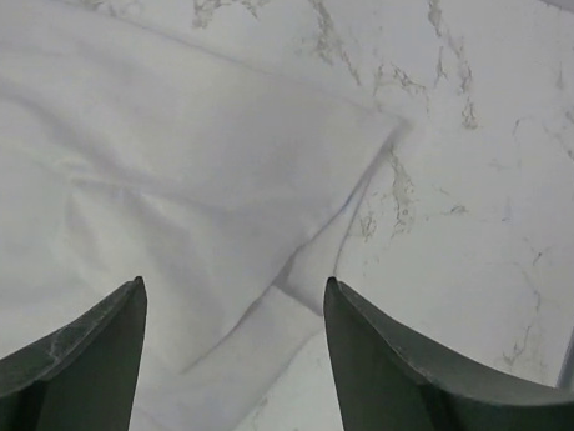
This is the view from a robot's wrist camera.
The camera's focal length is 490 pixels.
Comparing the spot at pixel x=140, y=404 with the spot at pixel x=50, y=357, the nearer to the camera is the spot at pixel x=50, y=357.
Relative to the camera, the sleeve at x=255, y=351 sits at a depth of 365 mm.
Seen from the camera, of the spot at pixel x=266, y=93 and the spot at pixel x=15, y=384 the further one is the spot at pixel x=266, y=93.
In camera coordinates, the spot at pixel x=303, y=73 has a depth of 407 mm.
